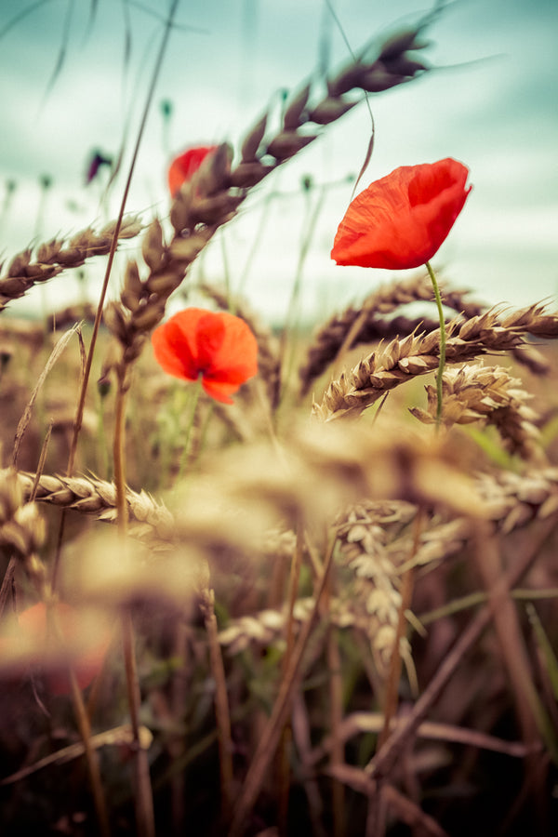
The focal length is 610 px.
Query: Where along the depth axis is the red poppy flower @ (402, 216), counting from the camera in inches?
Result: 8.8 inches
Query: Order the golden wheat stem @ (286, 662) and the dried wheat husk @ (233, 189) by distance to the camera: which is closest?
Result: The dried wheat husk
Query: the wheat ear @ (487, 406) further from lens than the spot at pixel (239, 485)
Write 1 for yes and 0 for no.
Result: 1
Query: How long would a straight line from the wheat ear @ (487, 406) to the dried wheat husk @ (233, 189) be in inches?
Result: 4.6 inches
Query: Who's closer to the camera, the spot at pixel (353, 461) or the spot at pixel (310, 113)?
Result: The spot at pixel (353, 461)
